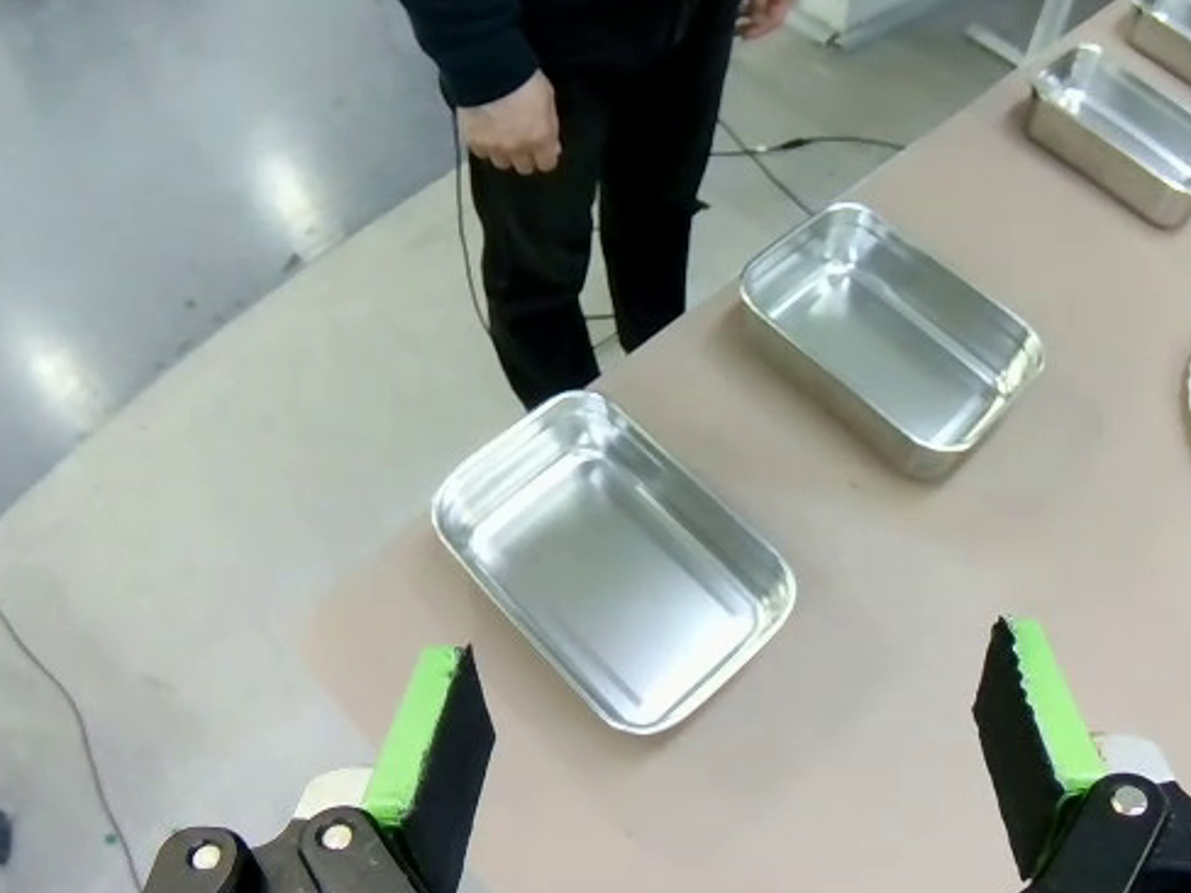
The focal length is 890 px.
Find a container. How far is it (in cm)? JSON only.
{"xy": [918, 359], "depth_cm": 59.3}
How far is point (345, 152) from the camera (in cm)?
198.1
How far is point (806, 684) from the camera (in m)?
0.482
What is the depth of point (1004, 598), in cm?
50.7
